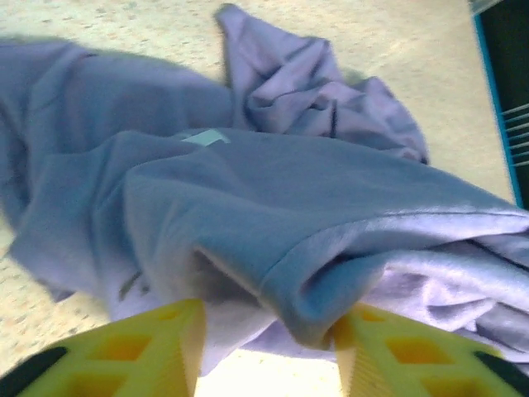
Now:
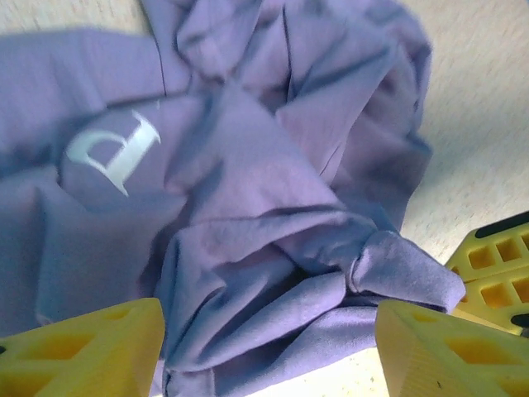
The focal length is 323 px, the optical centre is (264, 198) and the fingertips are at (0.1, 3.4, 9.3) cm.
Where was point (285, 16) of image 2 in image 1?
[335, 108]
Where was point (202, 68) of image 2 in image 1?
[262, 126]
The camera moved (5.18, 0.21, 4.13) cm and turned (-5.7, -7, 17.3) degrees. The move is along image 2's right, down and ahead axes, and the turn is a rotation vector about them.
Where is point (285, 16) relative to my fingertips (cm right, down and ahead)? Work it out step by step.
Same point in image 1: (335, 108)
Lens distortion: small
Without the rotation = (335, 108) rotated by (5.7, 7, -17.3) degrees = (343, 45)
Shift in x = 343 − 285 = 58 px
Pixels from centre = 343 − 264 = 79 px
Depth = (focal length × move right − pixels from centre × move ahead) ÷ shift = (323 × 5.18 − 79 × 4.13) ÷ 58 = (1673.14 − 326.27) ÷ 58 = 1346.87 ÷ 58 = 23.2 cm
Right of the camera = (x − centre x) × depth ÷ focal length = (285 − 264) × 23.2 ÷ 323 = 1.5 cm
Down from the camera = (y − centre y) × depth ÷ focal length = (16 − 198) × 23.2 ÷ 323 = -13.1 cm
Offset = (right, down, depth) − fingertips = (1.5, -13.1, 23.2) − (0.1, 3.4, 9.3) = (1.4, -16.5, 13.9) cm
Is that point where the fingertips would close? no
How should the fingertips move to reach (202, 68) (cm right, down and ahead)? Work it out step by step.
Same point in image 1: (262, 126)
Lens distortion: small
Without the rotation = (262, 126) rotated by (5.7, 7, -17.3) degrees = (275, 90)
Shift in x = 275 − 202 = 73 px
Pixels from centre = 275 − 264 = 11 px
Depth = (focal length × move right − pixels from centre × move ahead) ÷ shift = (323 × 5.18 − 11 × 4.13) ÷ 73 = (1673.14 − 45.43) ÷ 73 = 1627.71 ÷ 73 = 22.3 cm
Right of the camera = (x − centre x) × depth ÷ focal length = (202 − 264) × 22.3 ÷ 323 = -4.3 cm
Down from the camera = (y − centre y) × depth ÷ focal length = (68 − 198) × 22.3 ÷ 323 = -9.0 cm
Offset = (right, down, depth) − fingertips = (-4.3, -9.0, 22.3) − (0.1, 3.4, 9.3) = (-4.4, -12.4, 13.0) cm
Is that point where the fingertips would close? no
